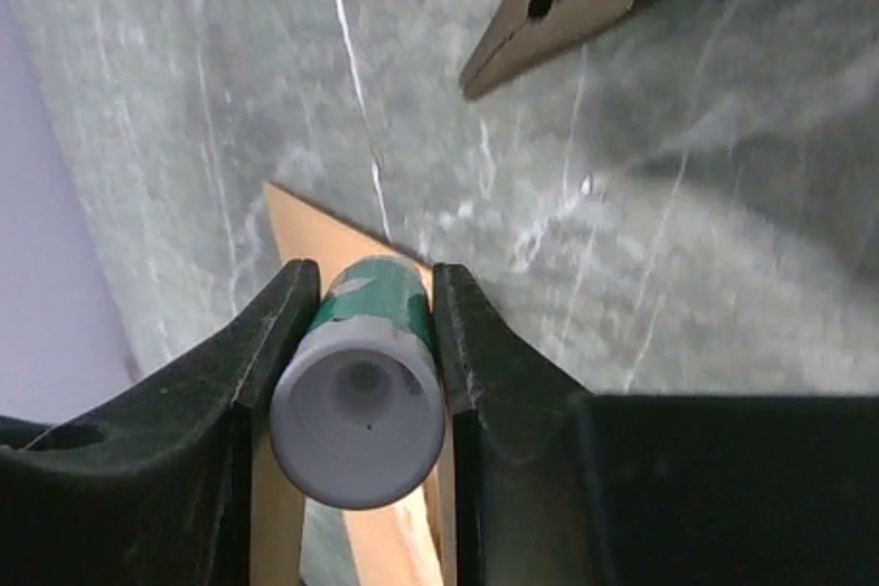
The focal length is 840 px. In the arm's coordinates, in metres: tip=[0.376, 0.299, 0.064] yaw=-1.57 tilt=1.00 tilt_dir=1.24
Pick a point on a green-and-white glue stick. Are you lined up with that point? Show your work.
Green-and-white glue stick: pixel (359, 388)
Where the gripper would land if it went straight down: (577, 190)
Error right in the picture ≈ 0.031 m (measured in the arm's xy plane; from this camera angle, the point appears left of the landing spot)
Error up in the picture ≈ 0.014 m (measured in the arm's xy plane; from this camera angle, the point appears below the landing spot)
Picture right, in the arm's axes = (cos(yaw), sin(yaw)) = (cos(-1.57), sin(-1.57)) = (0.001, -1.000)
Picture up, in the arm's axes = (-sin(yaw), cos(yaw)) = (1.000, 0.001)
Move = error right * picture right + error up * picture up = 0.031 * (0.001, -1.000) + 0.014 * (1.000, 0.001) = (0.014, -0.031) m
Goal = tip + move = (0.376, 0.299) + (0.014, -0.031) = (0.390, 0.268) m
Distance to move = sqrt(0.014^2 + (-0.031)^2) = 0.034 m
Lined up (within 0.02 m)? 0.034 >= 0.02, so no
